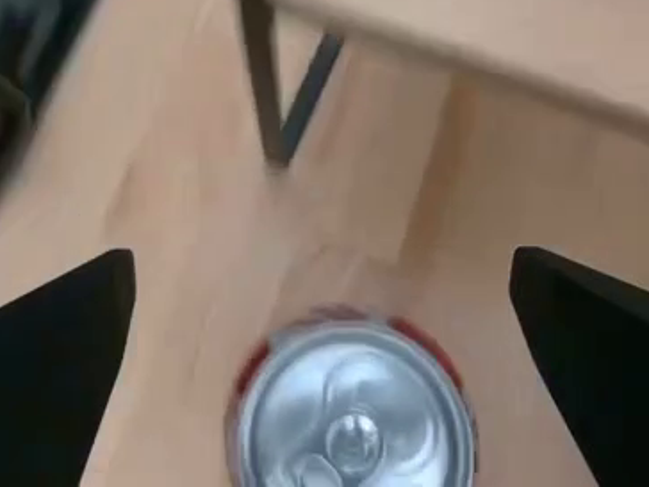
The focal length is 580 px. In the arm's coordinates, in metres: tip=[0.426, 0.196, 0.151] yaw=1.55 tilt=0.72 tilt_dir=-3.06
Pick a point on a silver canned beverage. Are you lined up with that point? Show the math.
Silver canned beverage: pixel (348, 407)
Where the gripper would land, going straight down: (328, 334)
Error right in the image ≈ 0.004 m
Error up in the image ≈ -0.026 m
Image right, in the arm's axes = (cos(yaw), sin(yaw)) = (cos(1.55), sin(1.55)) = (0.021, 1.000)
Image up, in the arm's axes = (-sin(yaw), cos(yaw)) = (-1.000, 0.021)
Move = error right × image right + error up × image up = 0.004 × (0.021, 1.000) + (-0.026) × (-1.000, 0.021) = (0.026, 0.003) m
Goal = tip + move = (0.426, 0.196) + (0.026, 0.003) = (0.452, 0.199) m
Distance to move = √(0.026² + 0.003²) = 0.026 m
Lined up (within 0.02 m)? 0.026 ≥ 0.02, so no
